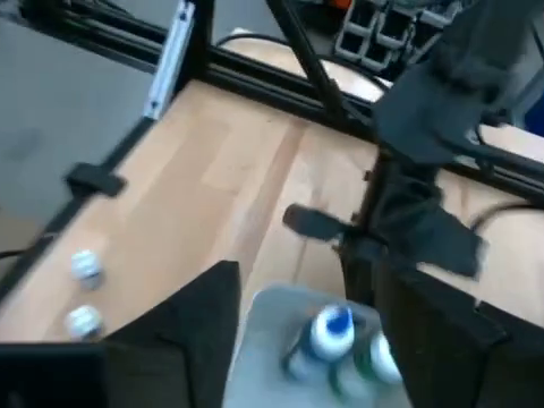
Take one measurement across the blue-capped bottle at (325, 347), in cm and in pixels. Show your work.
True span ≈ 3.2 cm
Edge pixels: (302, 328), (339, 359)
Apparent span = √((339 - 302)² + (359 - 328)²) = 48 px
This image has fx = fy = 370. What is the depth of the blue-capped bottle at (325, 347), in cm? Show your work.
Depth = focal length × true span / apparent span = 370 × 3.2 / 48 = 24.7 cm
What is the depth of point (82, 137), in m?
1.455
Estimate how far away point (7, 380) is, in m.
0.036
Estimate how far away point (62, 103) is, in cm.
155.3
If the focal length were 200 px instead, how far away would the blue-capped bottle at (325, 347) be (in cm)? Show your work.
Depth = focal length × true span / apparent span = 200 × 3.2 / 48 = 13.3 cm
